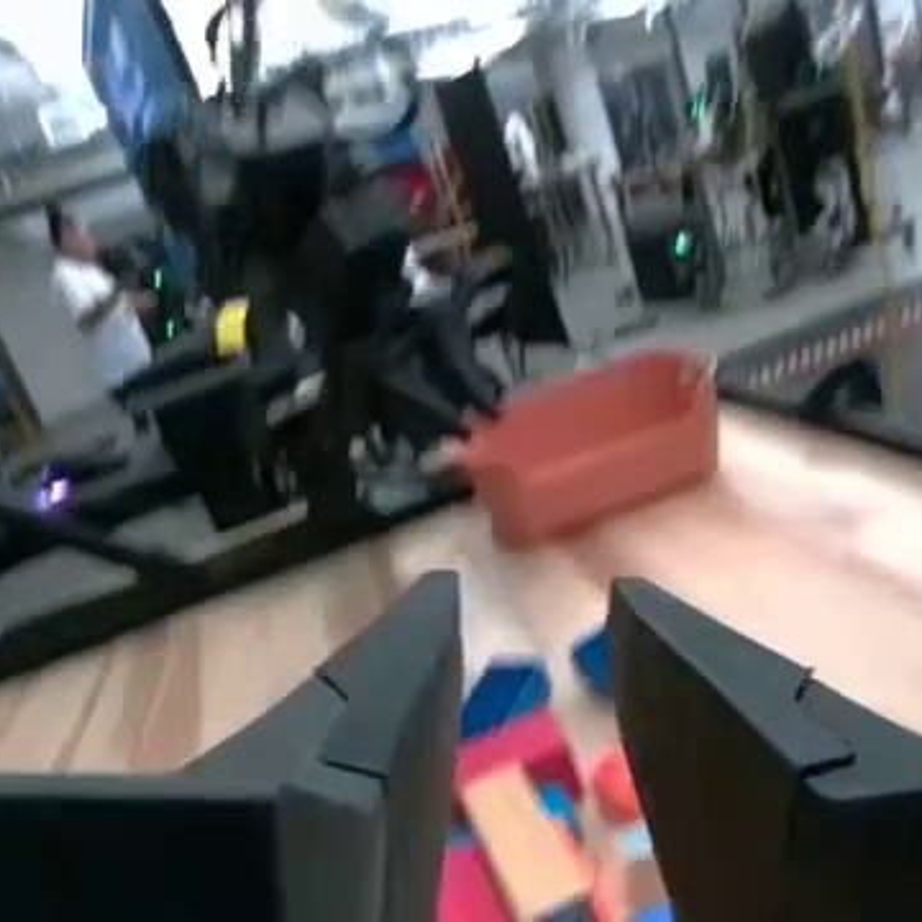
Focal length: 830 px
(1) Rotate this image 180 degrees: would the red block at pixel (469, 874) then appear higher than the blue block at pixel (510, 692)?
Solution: yes
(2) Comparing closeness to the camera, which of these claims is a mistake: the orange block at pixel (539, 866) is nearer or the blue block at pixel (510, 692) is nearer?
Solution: the blue block is nearer
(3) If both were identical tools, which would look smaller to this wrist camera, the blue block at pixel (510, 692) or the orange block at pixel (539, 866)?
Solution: the blue block
